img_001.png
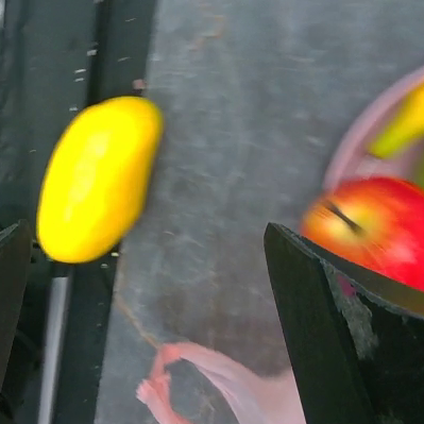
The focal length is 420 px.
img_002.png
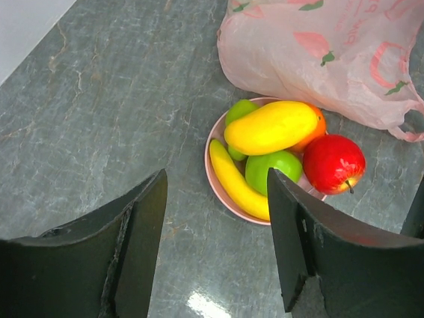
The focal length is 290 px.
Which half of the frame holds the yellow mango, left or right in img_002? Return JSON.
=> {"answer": "right"}
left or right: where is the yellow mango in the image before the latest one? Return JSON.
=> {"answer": "left"}
